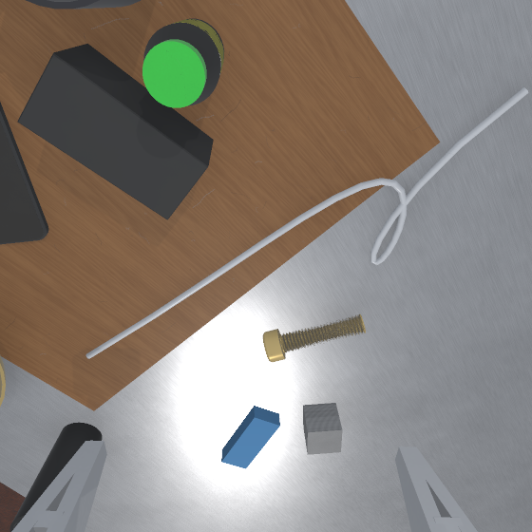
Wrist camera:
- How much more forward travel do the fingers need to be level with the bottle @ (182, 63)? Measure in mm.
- 169 millimetres
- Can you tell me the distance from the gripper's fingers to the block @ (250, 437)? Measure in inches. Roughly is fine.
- 17 inches
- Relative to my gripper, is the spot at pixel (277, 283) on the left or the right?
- right
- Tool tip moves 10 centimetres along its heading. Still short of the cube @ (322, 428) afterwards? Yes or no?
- yes
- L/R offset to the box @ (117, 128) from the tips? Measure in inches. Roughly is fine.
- 3 inches to the left
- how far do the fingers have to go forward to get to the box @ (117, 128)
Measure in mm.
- 217 millimetres
